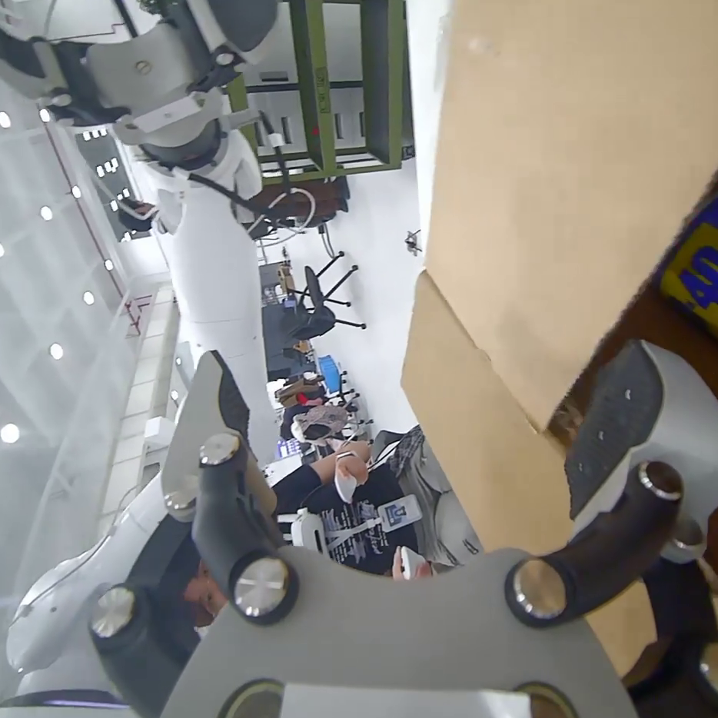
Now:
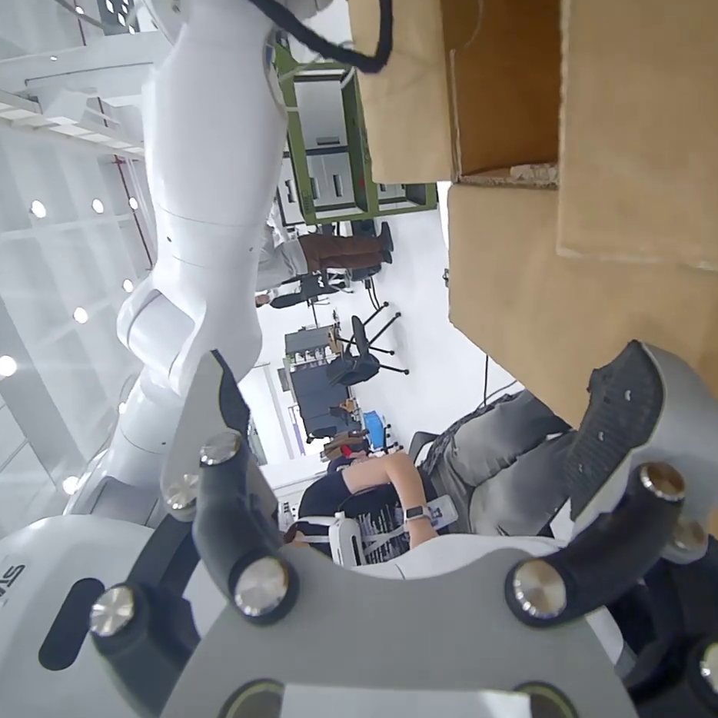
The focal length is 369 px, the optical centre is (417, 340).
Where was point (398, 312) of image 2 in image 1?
[355, 265]
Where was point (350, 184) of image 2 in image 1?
[302, 130]
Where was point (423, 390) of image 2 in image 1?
[380, 342]
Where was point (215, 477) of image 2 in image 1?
on the gripper
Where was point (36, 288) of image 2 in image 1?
out of view
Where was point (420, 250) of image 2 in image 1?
[382, 203]
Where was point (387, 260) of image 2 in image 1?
[343, 208]
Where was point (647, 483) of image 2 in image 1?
on the gripper
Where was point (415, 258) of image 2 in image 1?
[376, 211]
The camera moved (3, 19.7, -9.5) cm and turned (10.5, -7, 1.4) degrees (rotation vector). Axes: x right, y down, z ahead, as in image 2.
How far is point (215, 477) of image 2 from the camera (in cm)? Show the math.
In image 1: it moves with the camera, so can't triangulate
Depth by eye ≈ 7.8 cm
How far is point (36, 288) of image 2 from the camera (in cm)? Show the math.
In image 1: out of view, so can't triangulate
Depth by eye ≈ 375.0 cm
